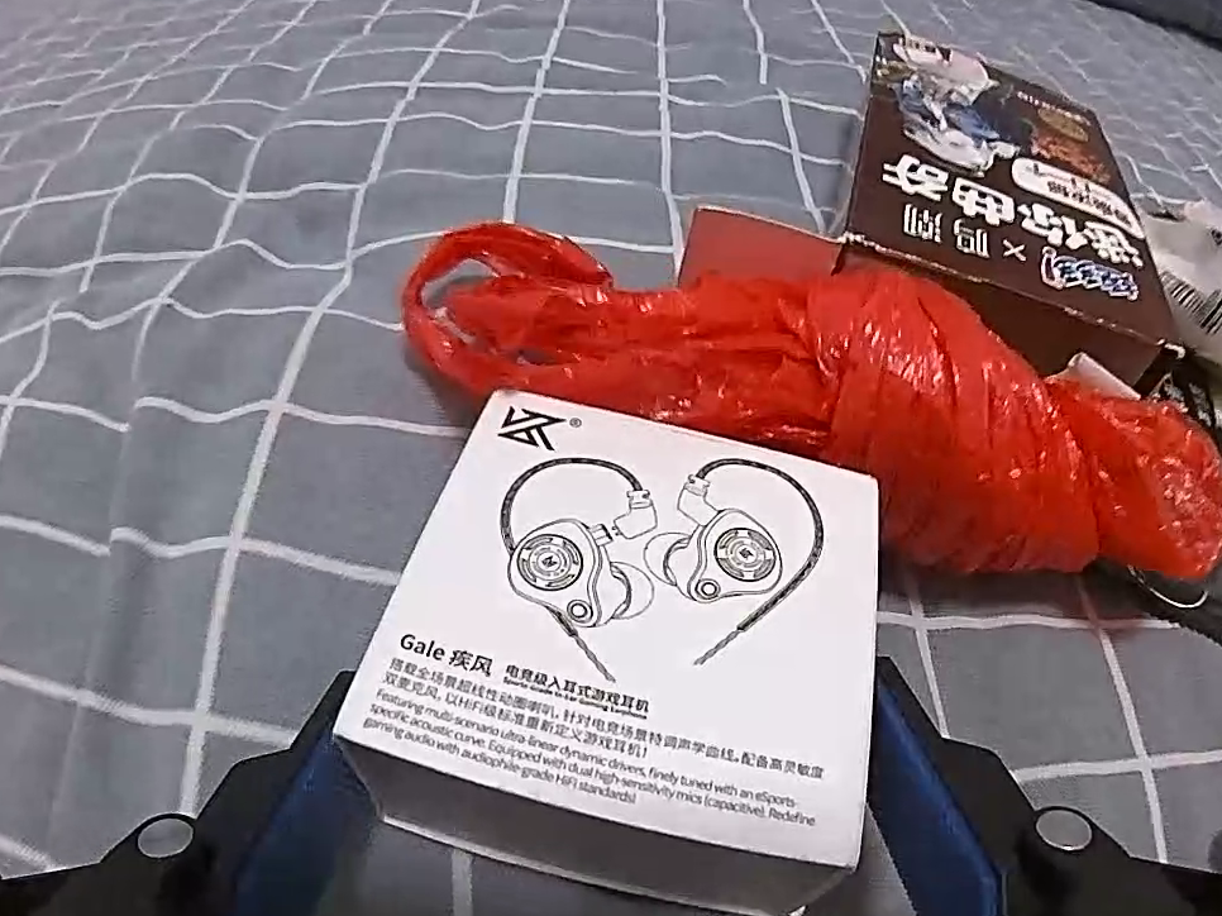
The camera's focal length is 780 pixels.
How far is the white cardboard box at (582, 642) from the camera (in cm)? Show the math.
Actual span ≈ 6.7 cm
Edge pixels: (392, 596), (871, 712)
Apparent span = √((871 - 392)² + (712 - 596)²) = 493 px
Distance = focal length × actual span / apparent span = 780 × 6.7 / 493 = 10.6 cm
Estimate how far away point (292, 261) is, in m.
0.205
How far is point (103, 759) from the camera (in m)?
0.119
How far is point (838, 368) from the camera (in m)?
0.135
